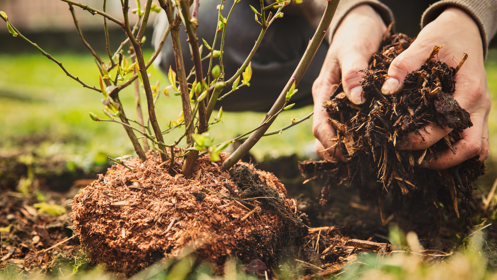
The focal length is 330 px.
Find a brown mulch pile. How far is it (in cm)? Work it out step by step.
Position in the image: (183, 214)
Edge pixels: (71, 216), (296, 212)
Apparent size = √((296 − 71)² + (216 − 212)²) = 225 px
Real size ≈ 21.0 cm
Distance from the camera = focal length × real size ÷ apparent size = 330 × 21.0 ÷ 225 = 30.8 cm
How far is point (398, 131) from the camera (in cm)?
32.7
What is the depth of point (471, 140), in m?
0.34
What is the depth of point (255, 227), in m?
0.31
